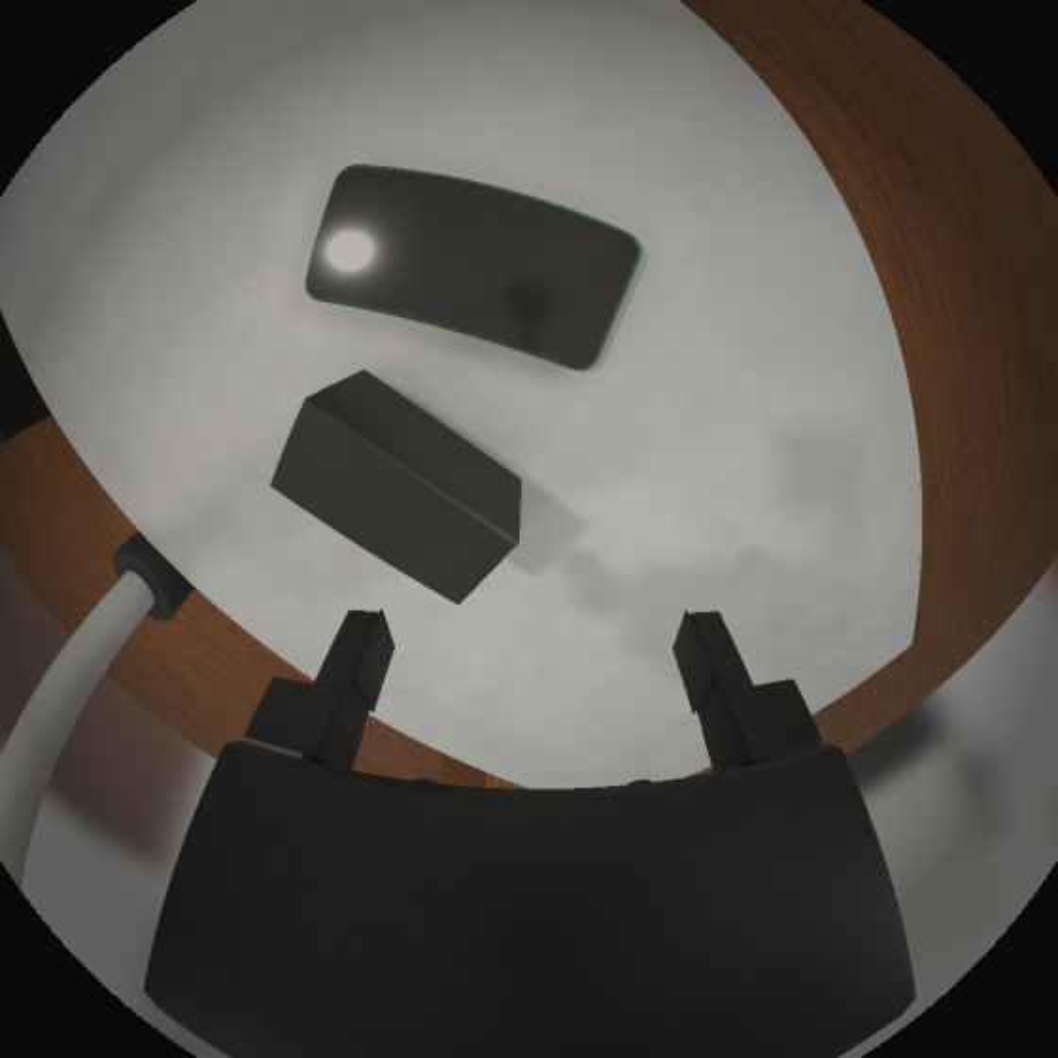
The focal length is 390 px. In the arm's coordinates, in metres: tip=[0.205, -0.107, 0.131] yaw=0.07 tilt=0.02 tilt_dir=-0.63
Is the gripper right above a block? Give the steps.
Block: pixel (401, 484)
Where the gripper would land: (531, 470)
Gap right in the picture ≈ -0.050 m
Gap up in the picture ≈ 0.023 m (as if seen from straight overhead; perspective puts the point's pixel below the landing spot)
Picture right, in the arm's axes = (cos(yaw), sin(yaw)) = (cos(0.07), sin(0.07)) = (0.998, 0.070)
Picture up, in the arm's axes = (-sin(yaw), cos(yaw)) = (-0.070, 0.998)
Move = gap right · picture right + gap up · picture up = -0.050 · (0.998, 0.070) + 0.023 · (-0.070, 0.998) = (-0.052, 0.019) m
New position = tip + move = (0.205, -0.107) + (-0.052, 0.019) = (0.153, -0.088) m
Distance to move = √((-0.052)² + 0.019²) = 0.055 m
Lined up (within 0.02 m)? 0.055 ≥ 0.02, so no
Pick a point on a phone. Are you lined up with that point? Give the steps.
Phone: pixel (473, 261)
Where the gripper would land: (531, 470)
Gap right in the picture ≈ -0.026 m
Gap up in the picture ≈ 0.107 m
Picture right, in the arm's axes = (cos(yaw), sin(yaw)) = (cos(0.07), sin(0.07)) = (0.998, 0.070)
Picture up, in the arm's axes = (-sin(yaw), cos(yaw)) = (-0.070, 0.998)
Move = gap right · picture right + gap up · picture up = -0.026 · (0.998, 0.070) + 0.107 · (-0.070, 0.998) = (-0.033, 0.105) m
New position = tip + move = (0.205, -0.107) + (-0.033, 0.105) = (0.172, -0.002) m
Distance to move = √((-0.033)² + 0.105²) = 0.110 m
Lined up (within 0.02 m)? 0.110 ≥ 0.02, so no
